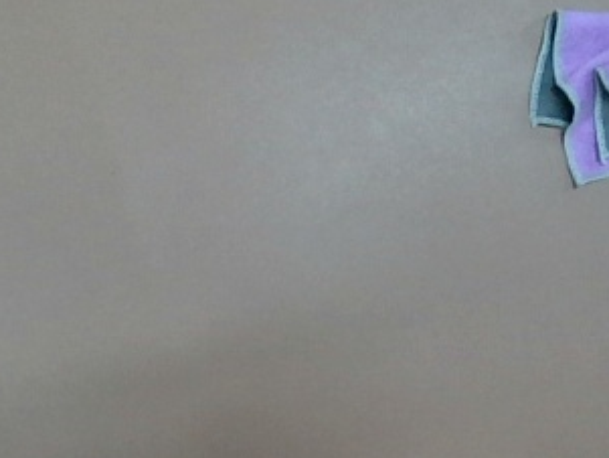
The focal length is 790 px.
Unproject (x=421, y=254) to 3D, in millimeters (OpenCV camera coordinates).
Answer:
(90, 20, 606)

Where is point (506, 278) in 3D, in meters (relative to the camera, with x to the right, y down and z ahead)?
(0.156, 0.039, 0.605)

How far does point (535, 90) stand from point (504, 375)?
21.9 centimetres

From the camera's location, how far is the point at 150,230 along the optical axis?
60.9cm

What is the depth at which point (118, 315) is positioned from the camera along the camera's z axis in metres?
0.611

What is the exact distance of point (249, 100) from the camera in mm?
605

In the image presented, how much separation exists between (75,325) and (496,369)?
33.2 centimetres

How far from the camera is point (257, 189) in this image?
607mm

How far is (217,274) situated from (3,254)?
0.170 m

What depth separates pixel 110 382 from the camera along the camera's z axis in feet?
2.006

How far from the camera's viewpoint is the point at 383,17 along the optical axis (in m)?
0.604

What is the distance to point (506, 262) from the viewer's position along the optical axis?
1.985 ft

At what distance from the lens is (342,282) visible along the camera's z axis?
607 mm

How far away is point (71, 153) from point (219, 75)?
0.422 feet

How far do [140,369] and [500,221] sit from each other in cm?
30.3

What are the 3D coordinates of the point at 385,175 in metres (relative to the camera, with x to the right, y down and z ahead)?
(0.062, -0.040, 0.605)

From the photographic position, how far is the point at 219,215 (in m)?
0.608

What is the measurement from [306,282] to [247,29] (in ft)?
0.646
